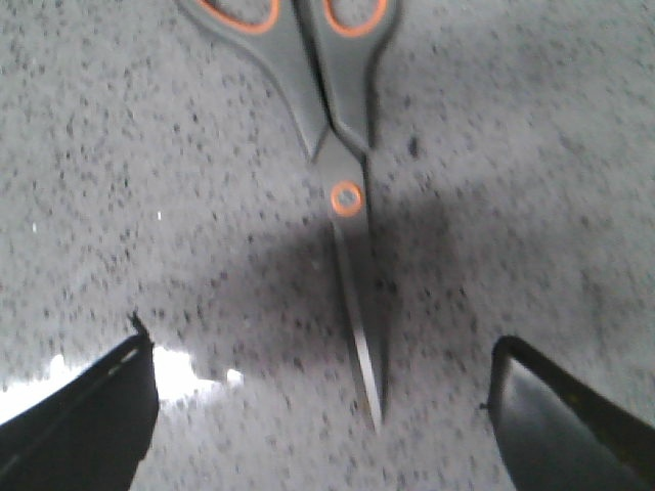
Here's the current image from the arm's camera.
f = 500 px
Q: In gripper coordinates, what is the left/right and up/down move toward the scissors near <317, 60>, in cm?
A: 0.4 centimetres to the left, then 6.6 centimetres up
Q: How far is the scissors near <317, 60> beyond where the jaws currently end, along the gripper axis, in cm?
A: around 8.9 centimetres
